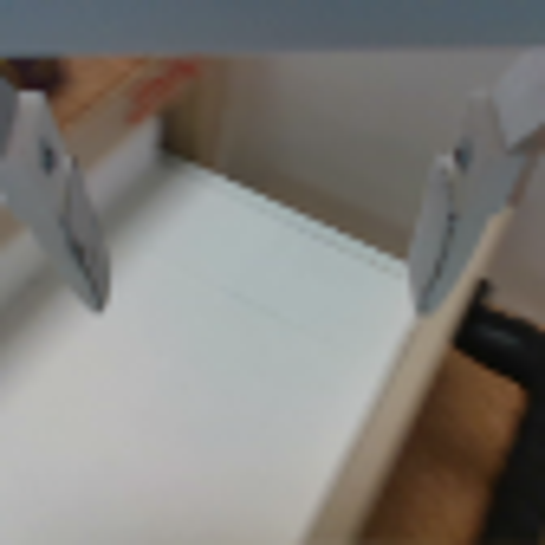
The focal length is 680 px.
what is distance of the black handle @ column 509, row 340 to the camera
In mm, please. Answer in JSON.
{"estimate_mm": 382}
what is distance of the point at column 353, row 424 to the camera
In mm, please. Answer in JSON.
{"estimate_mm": 358}
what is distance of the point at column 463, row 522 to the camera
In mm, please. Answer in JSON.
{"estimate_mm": 474}
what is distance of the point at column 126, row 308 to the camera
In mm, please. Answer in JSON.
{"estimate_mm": 395}
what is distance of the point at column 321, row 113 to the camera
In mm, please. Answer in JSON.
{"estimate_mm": 522}
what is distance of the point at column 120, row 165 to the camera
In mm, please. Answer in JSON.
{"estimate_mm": 435}
